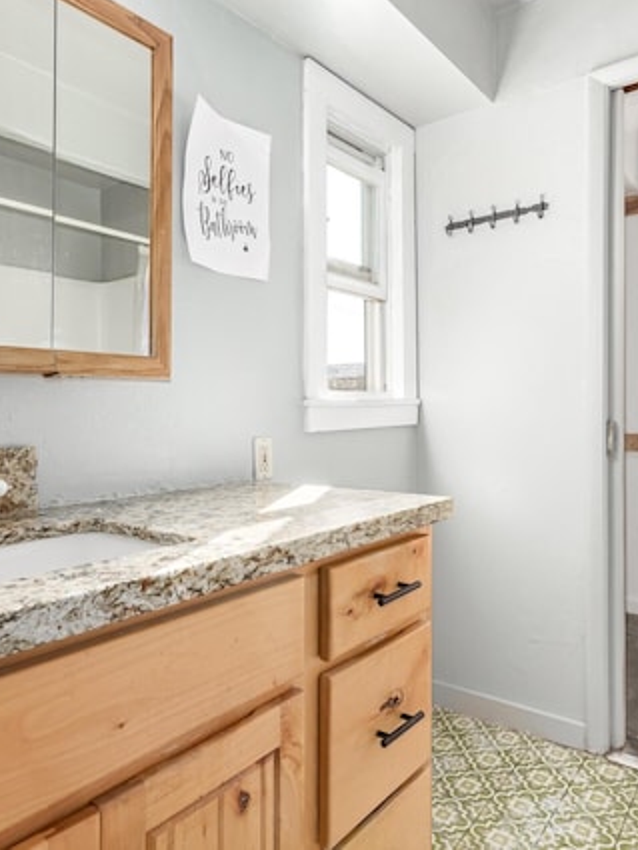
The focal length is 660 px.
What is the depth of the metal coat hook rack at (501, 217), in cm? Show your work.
Edges: (443, 228), (549, 205)
Actual size: about 36.4 cm
Apparent size = sqrt((549 - 443)^2 + (228 - 205)^2) = 108 px
Distance = focal length * actual size / apparent size = 660 * 36.4 / 108 = 222.4 cm
